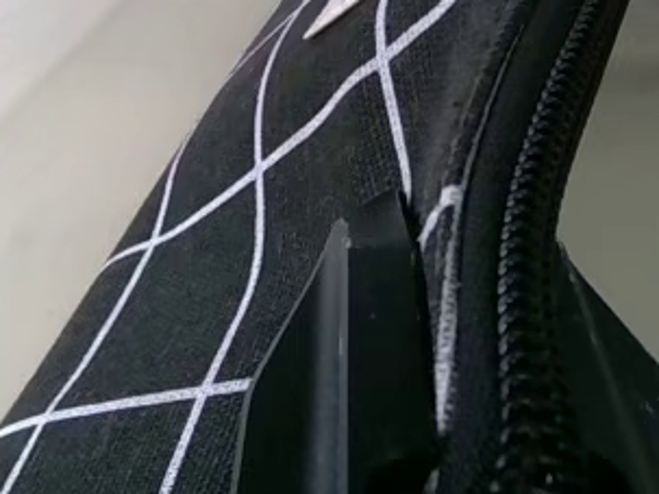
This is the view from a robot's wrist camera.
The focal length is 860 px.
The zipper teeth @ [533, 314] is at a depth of 67 millimeters.
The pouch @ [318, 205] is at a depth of 121 millimeters.
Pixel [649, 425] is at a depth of 64 millimeters.
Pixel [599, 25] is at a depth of 85 millimeters.
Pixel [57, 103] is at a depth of 212 millimeters.
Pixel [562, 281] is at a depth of 70 millimeters.
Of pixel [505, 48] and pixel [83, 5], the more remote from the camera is pixel [83, 5].
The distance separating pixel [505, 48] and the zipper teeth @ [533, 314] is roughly 29 millimeters.
